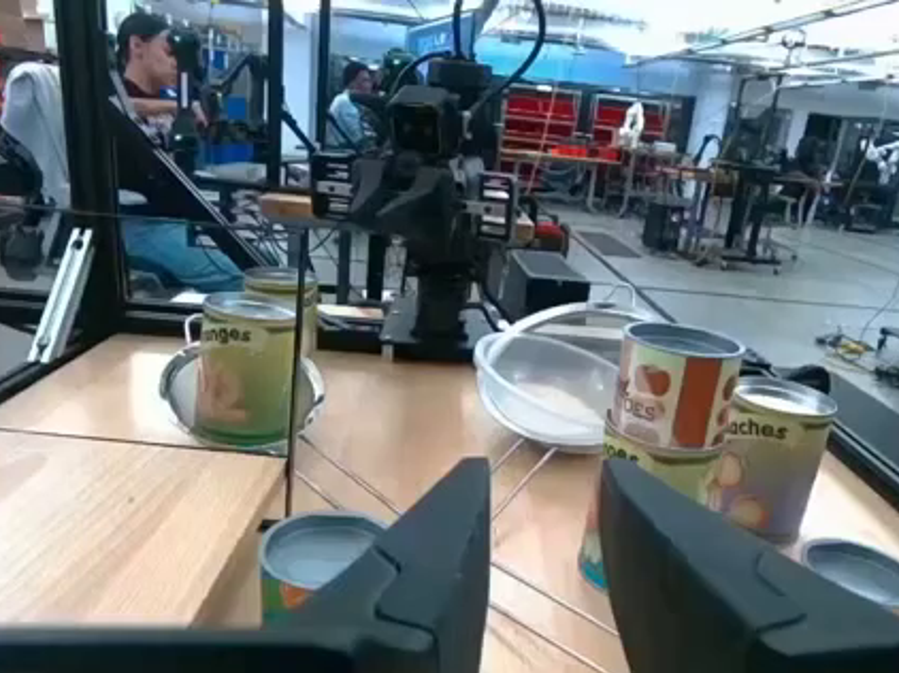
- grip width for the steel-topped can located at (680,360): 5.8 centimetres
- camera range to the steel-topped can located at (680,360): 34.8 centimetres
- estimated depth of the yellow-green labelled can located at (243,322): 44.9 centimetres
